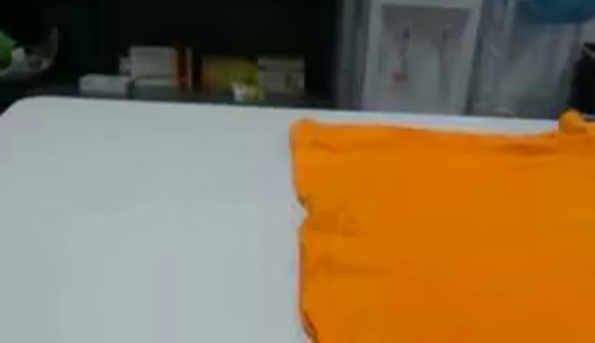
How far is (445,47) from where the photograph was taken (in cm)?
170.8

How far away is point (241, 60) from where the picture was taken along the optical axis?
198.0cm

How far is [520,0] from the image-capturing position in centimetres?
173.7

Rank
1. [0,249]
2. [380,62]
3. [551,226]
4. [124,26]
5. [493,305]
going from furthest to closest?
1. [124,26]
2. [380,62]
3. [551,226]
4. [0,249]
5. [493,305]

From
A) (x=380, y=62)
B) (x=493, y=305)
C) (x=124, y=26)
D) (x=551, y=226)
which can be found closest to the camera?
(x=493, y=305)

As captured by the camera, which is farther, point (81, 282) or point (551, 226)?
point (551, 226)

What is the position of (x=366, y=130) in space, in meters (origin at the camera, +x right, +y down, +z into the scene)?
(0.076, -0.043, 0.694)

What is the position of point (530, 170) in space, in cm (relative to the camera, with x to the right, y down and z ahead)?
(23.7, -0.1, 63.3)

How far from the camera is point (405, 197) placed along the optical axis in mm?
562

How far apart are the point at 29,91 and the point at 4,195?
142.2 cm

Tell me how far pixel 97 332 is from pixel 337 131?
14.83 inches

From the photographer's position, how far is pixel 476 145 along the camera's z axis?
2.230 feet

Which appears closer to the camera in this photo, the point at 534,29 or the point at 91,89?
the point at 91,89

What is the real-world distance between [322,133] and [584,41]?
5.383 ft

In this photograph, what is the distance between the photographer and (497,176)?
0.614 meters

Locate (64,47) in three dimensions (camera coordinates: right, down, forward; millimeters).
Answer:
(-692, -364, 2024)

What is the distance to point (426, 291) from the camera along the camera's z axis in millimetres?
422

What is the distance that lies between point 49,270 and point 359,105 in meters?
1.409

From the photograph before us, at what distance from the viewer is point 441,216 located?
20.83 inches

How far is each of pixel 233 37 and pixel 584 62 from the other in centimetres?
109.4

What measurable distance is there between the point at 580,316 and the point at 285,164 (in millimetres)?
312

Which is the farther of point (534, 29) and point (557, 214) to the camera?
point (534, 29)

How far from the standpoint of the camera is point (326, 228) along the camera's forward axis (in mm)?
499
